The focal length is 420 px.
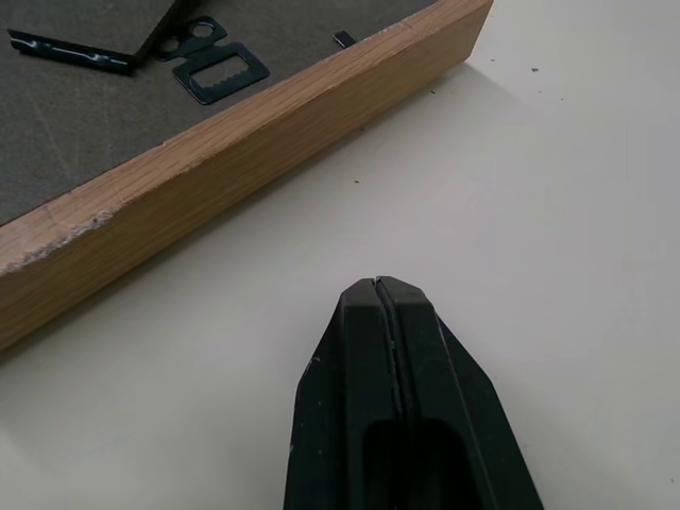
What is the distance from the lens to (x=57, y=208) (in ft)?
0.279

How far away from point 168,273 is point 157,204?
22 millimetres

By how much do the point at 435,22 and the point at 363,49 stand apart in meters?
0.027

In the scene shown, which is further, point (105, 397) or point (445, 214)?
point (445, 214)

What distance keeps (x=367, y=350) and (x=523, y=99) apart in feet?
0.432

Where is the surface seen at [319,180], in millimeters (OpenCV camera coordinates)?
(-5, -23, 127)

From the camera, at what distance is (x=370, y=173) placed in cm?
13.1

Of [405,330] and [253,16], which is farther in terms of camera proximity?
[253,16]

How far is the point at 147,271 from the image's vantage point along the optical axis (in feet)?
0.352

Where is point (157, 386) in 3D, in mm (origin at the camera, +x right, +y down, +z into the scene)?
(-40, 30, 93)

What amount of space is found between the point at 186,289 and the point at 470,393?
73 millimetres

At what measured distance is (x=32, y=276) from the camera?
82 mm

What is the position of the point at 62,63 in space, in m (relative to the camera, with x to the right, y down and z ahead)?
(-0.072, -0.050, 0.107)

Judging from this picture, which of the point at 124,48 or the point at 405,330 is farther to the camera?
the point at 124,48

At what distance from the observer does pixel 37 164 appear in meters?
0.090

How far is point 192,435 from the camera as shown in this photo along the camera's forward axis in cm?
8.8

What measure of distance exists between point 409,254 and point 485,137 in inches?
2.25

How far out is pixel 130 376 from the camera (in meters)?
0.094

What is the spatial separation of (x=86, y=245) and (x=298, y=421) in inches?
2.35

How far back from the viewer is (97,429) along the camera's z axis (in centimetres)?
8.8

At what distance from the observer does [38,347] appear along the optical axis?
95mm
